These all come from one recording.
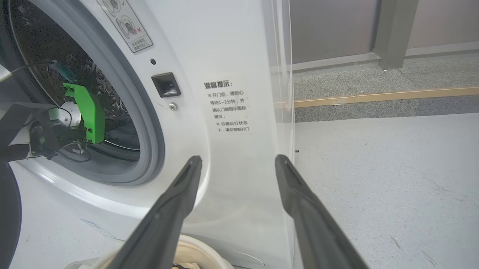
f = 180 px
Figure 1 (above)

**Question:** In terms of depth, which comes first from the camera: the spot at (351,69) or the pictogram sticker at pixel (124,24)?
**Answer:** the pictogram sticker at pixel (124,24)

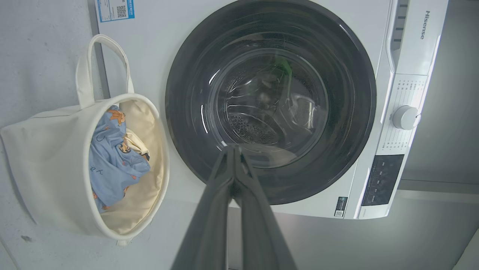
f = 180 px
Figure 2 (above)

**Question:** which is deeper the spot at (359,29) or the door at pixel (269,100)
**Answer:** the door at pixel (269,100)

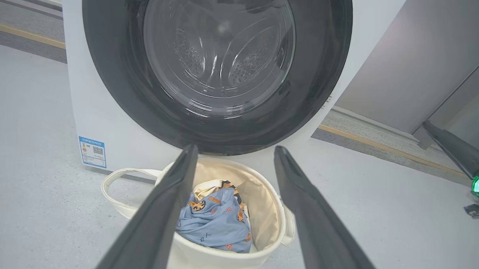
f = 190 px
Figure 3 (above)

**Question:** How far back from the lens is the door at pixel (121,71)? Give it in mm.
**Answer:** roughly 380 mm

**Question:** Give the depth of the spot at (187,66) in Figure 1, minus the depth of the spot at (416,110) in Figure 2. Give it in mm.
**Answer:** -254 mm

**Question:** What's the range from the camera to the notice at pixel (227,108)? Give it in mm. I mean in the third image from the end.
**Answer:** roughly 141 mm

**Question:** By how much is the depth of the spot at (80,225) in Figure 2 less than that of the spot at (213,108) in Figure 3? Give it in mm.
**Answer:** 157 mm

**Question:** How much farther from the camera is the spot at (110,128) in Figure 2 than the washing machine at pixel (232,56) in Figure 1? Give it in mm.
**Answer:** 222 mm

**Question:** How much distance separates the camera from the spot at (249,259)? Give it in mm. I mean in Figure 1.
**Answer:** roughly 331 mm

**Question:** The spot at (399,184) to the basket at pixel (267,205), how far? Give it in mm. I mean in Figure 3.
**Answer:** roughly 1199 mm

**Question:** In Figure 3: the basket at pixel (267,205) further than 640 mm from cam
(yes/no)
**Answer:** no

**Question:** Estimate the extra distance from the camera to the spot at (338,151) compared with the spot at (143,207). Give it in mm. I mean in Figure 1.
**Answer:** roughly 319 mm

